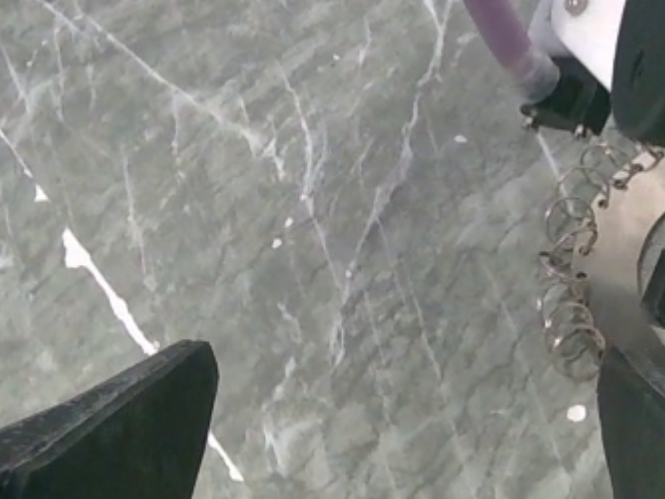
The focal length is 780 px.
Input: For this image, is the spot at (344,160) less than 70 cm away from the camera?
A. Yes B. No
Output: A
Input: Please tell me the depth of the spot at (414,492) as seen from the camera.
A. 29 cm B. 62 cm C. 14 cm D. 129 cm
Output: A
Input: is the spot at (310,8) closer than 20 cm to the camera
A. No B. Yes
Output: A
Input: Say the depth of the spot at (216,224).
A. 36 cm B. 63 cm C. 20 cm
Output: A
